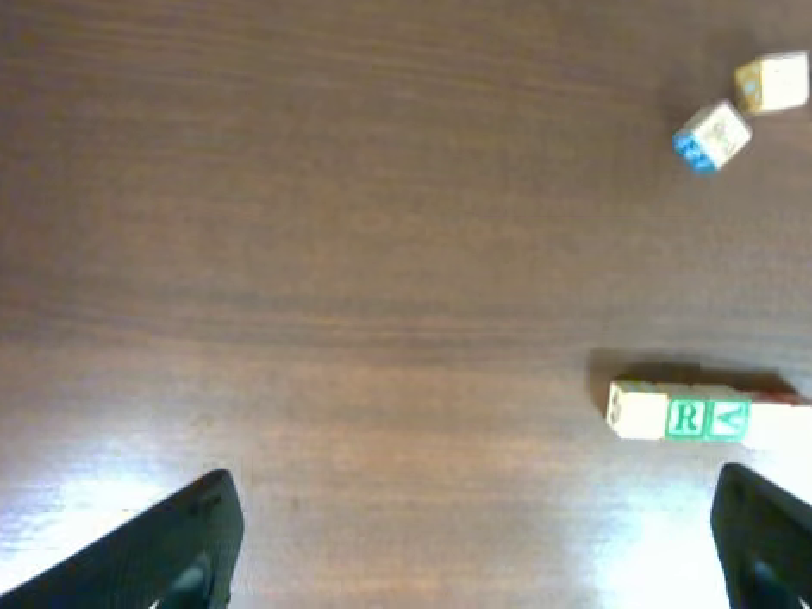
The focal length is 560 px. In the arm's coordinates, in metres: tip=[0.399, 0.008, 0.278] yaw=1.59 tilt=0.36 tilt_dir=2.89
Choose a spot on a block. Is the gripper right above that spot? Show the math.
Block: pixel (714, 135)
Spot straight below the gripper: (436, 302)
Gap right in the image ≈ 0.174 m
Gap up in the image ≈ 0.110 m
Image right, in the arm's axes = (cos(yaw), sin(yaw)) = (cos(1.59), sin(1.59)) = (-0.019, 1.000)
Image up, in the arm's axes = (-sin(yaw), cos(yaw)) = (-1.000, -0.019)
Move = gap right × image right + gap up × image up = 0.174 × (-0.019, 1.000) + 0.110 × (-1.000, -0.019) = (-0.113, 0.172) m
Target = tip + move = (0.399, 0.008) + (-0.113, 0.172) = (0.286, 0.180) m
Distance to move = √((-0.113)² + 0.172²) = 0.206 m
Lined up (within 0.02 m)? 0.206 ≥ 0.02, so no
